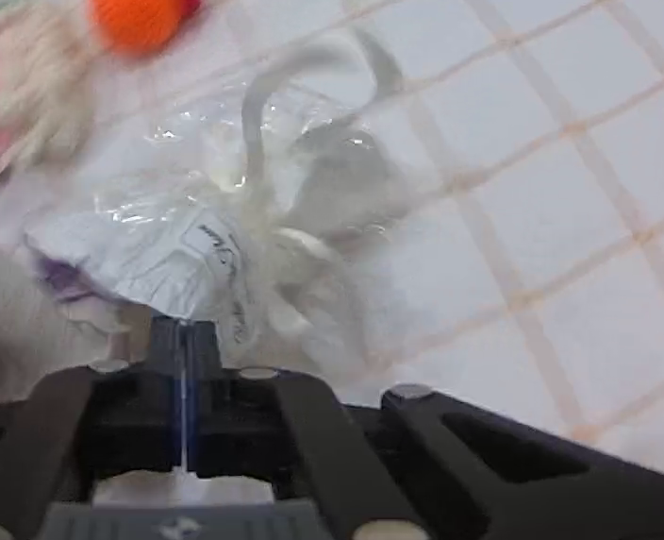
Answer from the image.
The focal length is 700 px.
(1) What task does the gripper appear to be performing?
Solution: The gripper appears to be grasping or handling a clear plastic bag tied with a pale ribbon.
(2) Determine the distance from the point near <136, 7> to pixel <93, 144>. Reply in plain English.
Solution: Around 6.5 centimetres.
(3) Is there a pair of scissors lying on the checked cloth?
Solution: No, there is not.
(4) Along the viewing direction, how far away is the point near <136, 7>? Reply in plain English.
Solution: It's 28.8 centimetres away.
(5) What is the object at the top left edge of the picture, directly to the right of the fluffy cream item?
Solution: It is a bright orange, rounded object with a soft-looking surface.
